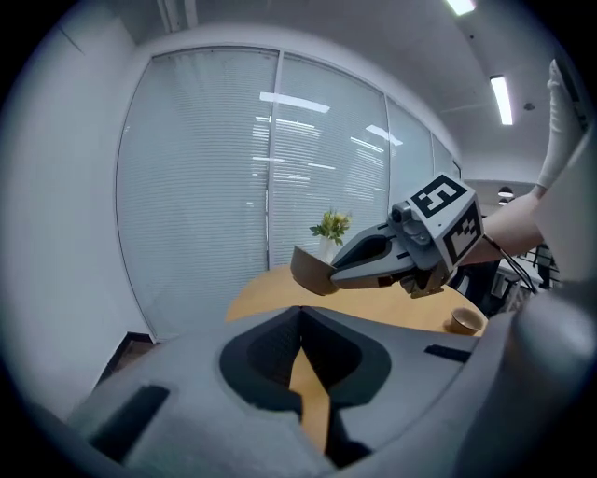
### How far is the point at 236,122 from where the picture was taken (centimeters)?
68.8 centimeters

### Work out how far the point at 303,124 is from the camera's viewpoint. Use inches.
32.1 inches

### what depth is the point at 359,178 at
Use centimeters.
103.6 centimeters

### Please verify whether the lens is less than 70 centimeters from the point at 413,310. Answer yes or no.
yes

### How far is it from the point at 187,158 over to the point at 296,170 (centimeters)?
68.9 centimeters

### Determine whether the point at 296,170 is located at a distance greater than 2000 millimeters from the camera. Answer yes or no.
no

